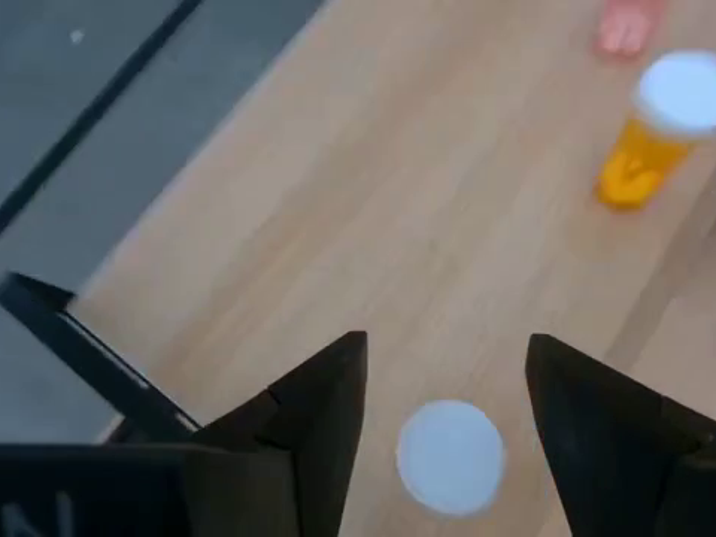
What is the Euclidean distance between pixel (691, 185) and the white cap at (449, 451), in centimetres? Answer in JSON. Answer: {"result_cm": 14.9}
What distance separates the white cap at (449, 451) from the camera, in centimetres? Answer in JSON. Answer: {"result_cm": 11.6}
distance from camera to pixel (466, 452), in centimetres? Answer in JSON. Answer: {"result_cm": 11.5}
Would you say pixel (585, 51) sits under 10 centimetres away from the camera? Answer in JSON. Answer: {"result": false}
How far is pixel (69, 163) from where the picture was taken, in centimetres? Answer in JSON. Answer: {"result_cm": 124.6}
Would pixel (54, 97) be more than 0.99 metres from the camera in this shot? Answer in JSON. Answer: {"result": true}
